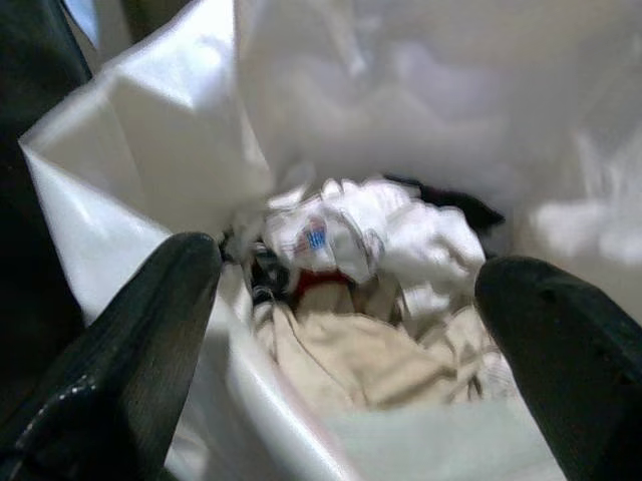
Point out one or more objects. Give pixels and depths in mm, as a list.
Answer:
- clothes [352, 242]: 380 mm

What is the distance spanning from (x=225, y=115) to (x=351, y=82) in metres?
0.15

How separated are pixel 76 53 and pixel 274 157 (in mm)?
209

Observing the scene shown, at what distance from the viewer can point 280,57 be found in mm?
387

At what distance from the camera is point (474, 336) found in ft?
1.22

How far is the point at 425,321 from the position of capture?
381mm

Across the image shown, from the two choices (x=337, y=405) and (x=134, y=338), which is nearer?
(x=134, y=338)

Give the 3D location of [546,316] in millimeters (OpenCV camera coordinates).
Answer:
(43, 15, 76)

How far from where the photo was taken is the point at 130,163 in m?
0.25

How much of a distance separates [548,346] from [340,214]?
317mm

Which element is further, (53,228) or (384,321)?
(384,321)

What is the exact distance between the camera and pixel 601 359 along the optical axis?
0.06 m

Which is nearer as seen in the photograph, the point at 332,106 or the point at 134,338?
the point at 134,338

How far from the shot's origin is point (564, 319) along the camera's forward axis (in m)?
0.07

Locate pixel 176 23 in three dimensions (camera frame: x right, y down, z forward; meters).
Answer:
(-0.106, -0.158, 0.304)

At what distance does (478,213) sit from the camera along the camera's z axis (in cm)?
43.7

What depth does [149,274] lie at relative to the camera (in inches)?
2.98

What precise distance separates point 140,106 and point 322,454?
0.721ft
